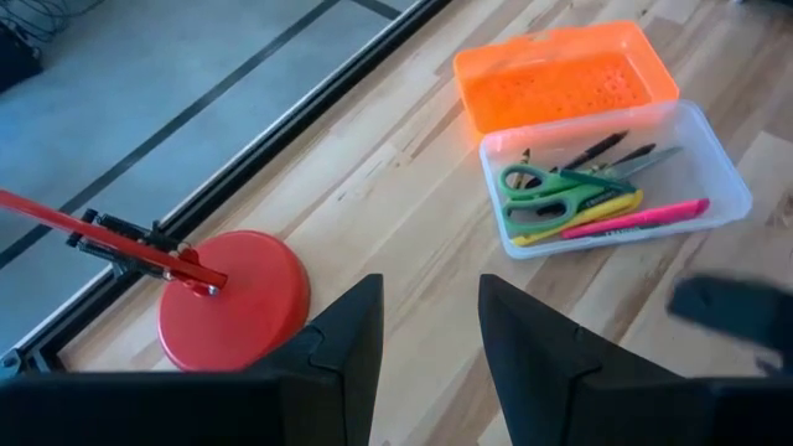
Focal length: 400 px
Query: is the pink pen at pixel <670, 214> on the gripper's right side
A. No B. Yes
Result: B. Yes
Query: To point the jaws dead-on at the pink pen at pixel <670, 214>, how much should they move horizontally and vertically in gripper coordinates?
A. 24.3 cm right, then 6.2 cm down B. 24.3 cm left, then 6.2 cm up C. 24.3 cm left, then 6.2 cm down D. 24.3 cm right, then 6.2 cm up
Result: A. 24.3 cm right, then 6.2 cm down
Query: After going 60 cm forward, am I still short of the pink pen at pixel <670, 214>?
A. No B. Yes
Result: A. No
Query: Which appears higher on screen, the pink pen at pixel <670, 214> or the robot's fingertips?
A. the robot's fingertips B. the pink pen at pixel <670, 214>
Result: B. the pink pen at pixel <670, 214>
